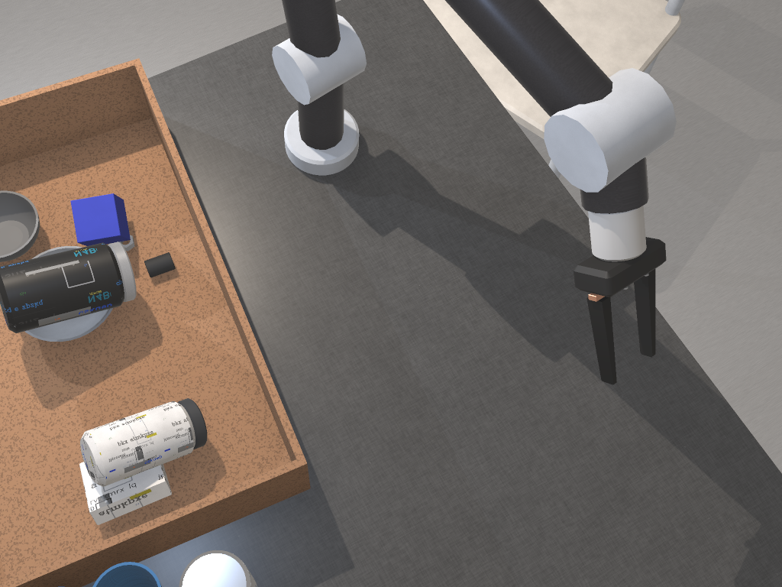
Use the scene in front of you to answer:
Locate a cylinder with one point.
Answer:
[159, 264]

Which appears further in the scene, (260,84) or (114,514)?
(260,84)

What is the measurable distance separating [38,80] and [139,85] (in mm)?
1087

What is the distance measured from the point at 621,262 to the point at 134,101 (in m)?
0.744

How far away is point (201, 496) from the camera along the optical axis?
1073mm

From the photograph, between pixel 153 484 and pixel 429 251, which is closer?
pixel 153 484

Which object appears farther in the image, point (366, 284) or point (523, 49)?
point (366, 284)

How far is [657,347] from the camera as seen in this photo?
46.85 inches

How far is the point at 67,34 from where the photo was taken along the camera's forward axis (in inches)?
87.79

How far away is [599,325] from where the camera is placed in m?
0.878

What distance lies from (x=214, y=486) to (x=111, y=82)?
0.555 metres

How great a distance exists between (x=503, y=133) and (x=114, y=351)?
2.070 feet

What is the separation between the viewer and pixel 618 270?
0.845m

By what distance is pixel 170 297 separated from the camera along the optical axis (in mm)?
1181

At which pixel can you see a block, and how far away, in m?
[100,220], 1.147 m

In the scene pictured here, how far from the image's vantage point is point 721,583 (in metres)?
1.064

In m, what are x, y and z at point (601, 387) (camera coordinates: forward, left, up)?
(1.162, -0.273, -0.121)

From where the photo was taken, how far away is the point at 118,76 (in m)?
1.200

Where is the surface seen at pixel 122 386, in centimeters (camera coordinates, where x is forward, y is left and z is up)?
(112.6, 33.8, -11.7)
